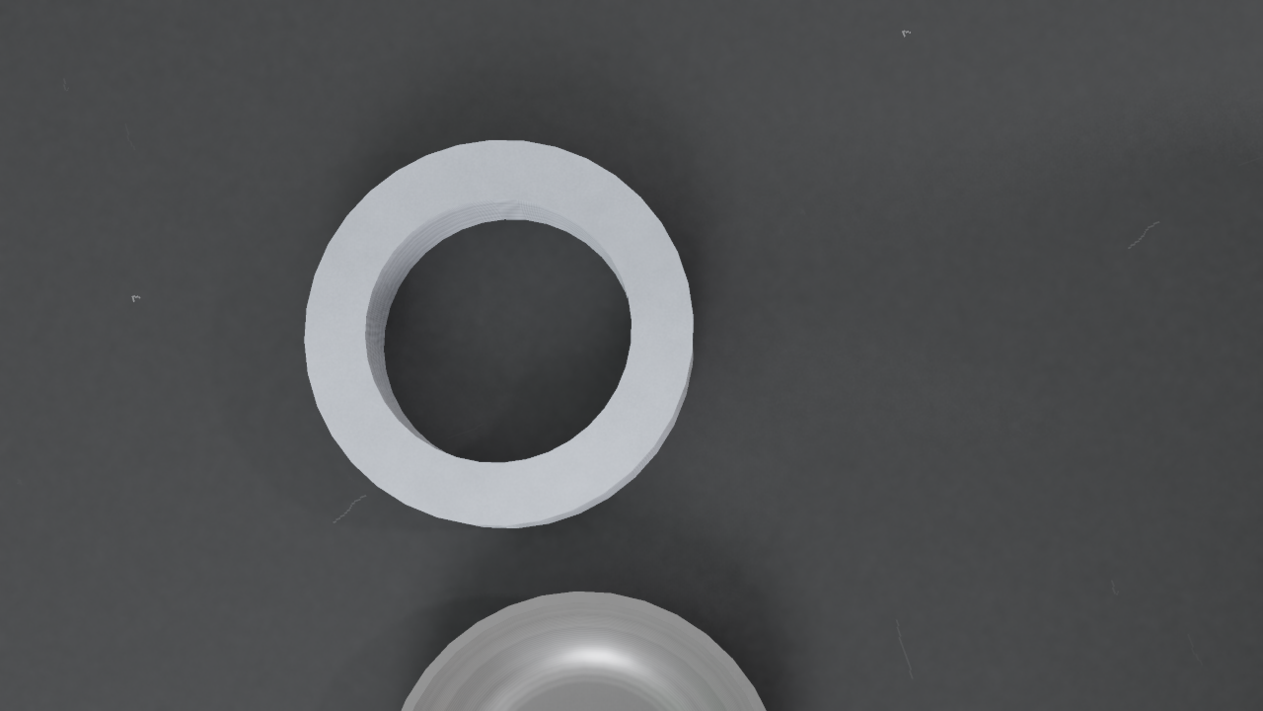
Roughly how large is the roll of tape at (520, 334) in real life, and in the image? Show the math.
Actual size ~ 11.0 cm
Edges: (305, 334), (693, 334)
Apparent size = 693 - 305 = 388 px
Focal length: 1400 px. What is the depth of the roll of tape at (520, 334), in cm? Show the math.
Depth = focal length * actual size / apparent size = 1400 * 11.0 / 388 = 39.7 cm
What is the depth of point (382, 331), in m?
0.419
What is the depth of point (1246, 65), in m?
0.423
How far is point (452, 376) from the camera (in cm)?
42.0
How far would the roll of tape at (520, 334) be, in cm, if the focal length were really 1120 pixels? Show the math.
Depth = focal length * actual size / apparent size = 1120 * 11.0 / 388 = 31.8 cm
